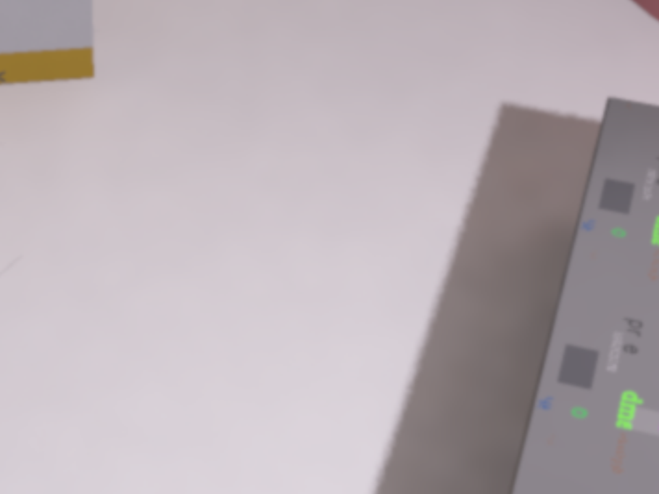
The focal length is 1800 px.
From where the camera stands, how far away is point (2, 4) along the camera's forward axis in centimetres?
46.4

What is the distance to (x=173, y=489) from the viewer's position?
1.220ft

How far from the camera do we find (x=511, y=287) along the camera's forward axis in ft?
1.406

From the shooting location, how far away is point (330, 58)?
0.499 m
